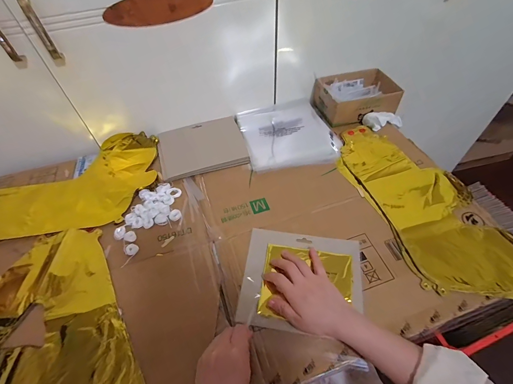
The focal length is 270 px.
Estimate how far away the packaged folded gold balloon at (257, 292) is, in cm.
44.5
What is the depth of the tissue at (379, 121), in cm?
67.7
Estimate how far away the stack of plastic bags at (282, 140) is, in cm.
66.2
